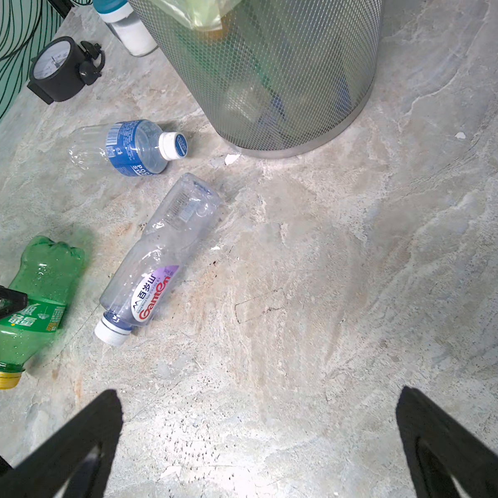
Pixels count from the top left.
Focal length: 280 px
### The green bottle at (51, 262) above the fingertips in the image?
yes

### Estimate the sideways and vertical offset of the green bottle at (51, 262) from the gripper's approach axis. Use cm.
left: 24.4; down: 8.1

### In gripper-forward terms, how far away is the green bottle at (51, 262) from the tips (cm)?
23.3

